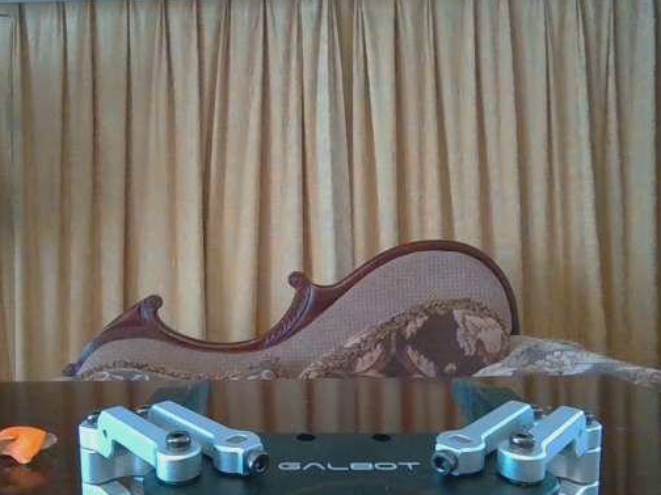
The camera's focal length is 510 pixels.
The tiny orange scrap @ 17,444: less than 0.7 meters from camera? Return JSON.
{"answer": true}
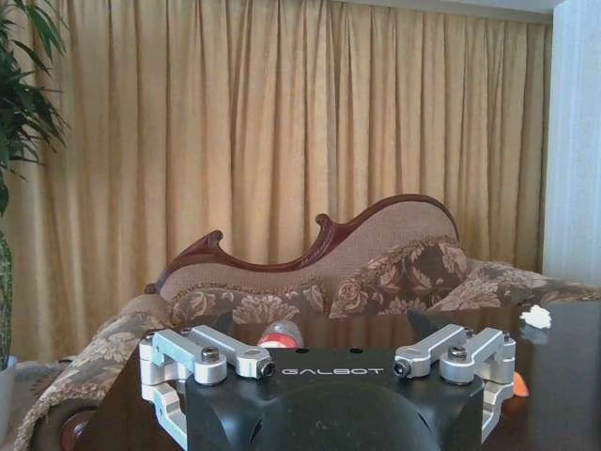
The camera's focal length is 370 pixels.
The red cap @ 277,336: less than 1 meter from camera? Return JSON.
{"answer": true}
